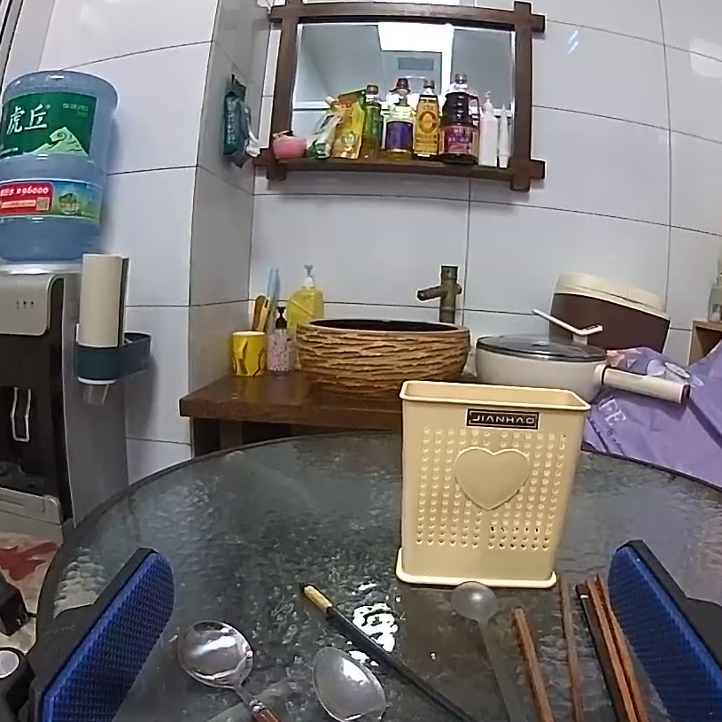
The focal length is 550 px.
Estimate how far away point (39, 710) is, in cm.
6.2
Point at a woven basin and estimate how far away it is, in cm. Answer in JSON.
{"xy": [371, 358], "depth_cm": 104.6}
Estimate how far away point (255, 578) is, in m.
0.414
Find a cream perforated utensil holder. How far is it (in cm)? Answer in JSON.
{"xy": [489, 454], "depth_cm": 39.5}
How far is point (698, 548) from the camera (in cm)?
47.8
